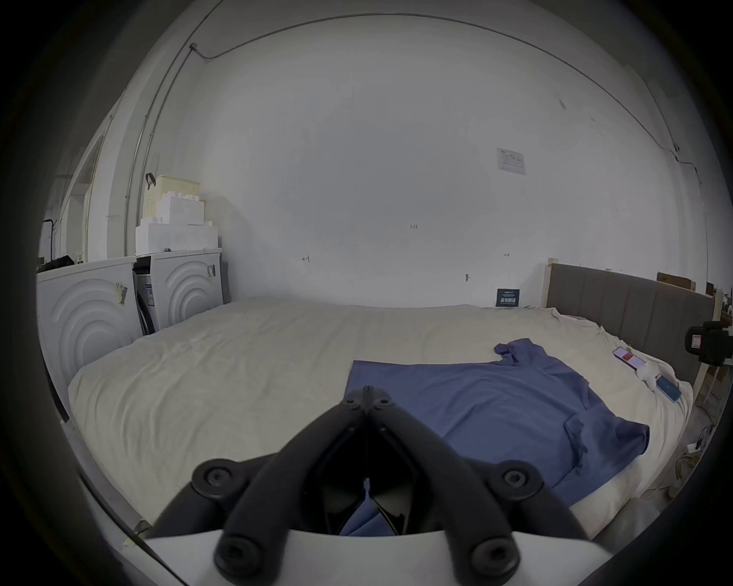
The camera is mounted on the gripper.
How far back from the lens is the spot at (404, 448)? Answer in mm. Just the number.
61
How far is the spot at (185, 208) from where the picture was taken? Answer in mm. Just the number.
890
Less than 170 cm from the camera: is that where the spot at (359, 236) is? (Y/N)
Y
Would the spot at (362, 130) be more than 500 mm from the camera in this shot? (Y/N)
Y
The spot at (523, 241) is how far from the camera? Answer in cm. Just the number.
113
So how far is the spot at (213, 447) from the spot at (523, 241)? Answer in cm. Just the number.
165
